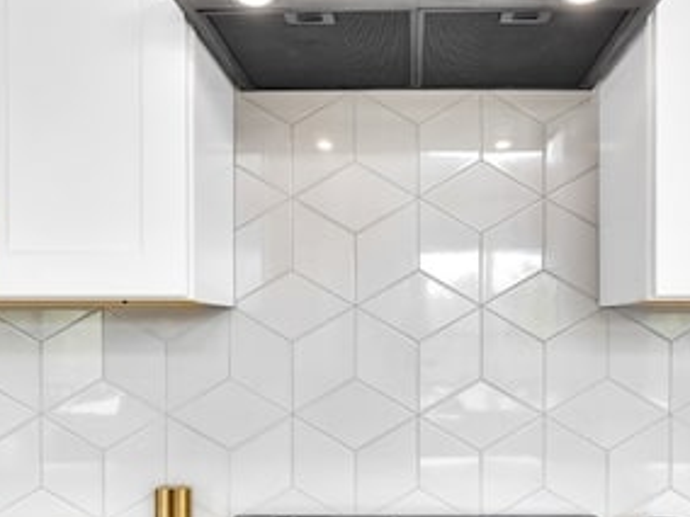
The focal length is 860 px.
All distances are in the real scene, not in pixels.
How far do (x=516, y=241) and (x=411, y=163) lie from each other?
0.83 feet

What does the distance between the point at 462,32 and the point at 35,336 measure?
985mm

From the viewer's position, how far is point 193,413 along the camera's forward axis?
1.67 metres

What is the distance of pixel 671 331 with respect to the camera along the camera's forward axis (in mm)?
1620

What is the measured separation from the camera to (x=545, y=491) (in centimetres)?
161

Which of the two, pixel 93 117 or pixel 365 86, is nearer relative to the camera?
pixel 93 117

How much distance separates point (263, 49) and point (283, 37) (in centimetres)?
7

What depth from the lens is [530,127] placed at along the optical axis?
1.68 m

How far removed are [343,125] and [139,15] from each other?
465 mm

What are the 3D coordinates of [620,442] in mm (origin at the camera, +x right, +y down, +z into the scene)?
(537, 358, 1606)

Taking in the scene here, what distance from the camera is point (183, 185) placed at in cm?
136

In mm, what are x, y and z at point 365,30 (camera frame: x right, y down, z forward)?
(36, -357, 1406)

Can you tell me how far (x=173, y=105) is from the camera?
4.51ft

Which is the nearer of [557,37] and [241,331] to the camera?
[557,37]

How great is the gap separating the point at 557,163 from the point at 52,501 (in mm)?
1181

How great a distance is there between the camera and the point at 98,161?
4.49ft

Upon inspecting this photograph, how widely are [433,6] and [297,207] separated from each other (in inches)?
20.7

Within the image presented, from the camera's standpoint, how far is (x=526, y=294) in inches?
65.0

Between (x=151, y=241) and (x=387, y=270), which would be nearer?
(x=151, y=241)

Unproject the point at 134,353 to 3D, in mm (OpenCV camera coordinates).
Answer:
(-406, 188, 1687)

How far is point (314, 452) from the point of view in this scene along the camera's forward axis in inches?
64.8
